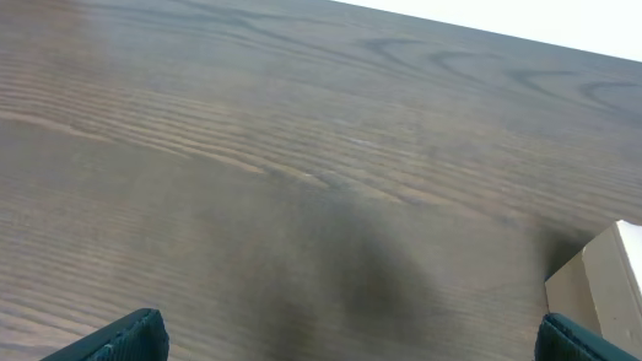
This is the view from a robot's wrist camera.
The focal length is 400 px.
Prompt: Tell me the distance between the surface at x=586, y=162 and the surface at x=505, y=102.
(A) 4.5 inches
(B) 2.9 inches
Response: (A) 4.5 inches

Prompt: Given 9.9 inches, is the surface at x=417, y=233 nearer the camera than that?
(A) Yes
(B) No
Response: (B) No

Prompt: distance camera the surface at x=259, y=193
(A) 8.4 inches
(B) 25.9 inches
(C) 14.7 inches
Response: (C) 14.7 inches

